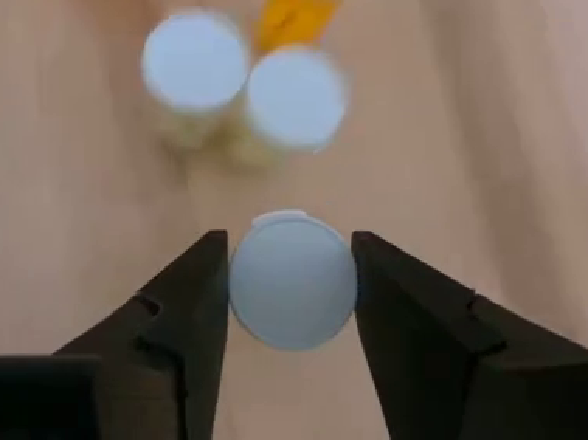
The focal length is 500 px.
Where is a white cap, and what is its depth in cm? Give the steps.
Pixel: (294, 282)
Edges: (258, 337), (328, 227)
Size in pixels = sqrt((328 - 258)**2 + (337 - 227)**2) = 130 px
True size ~ 2.6 cm
Distance from the camera = focal length * true size / size in pixels = 500 * 2.6 / 130 = 10.0 cm
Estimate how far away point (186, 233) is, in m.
0.179
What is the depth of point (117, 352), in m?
0.058
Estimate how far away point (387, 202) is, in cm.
19.4
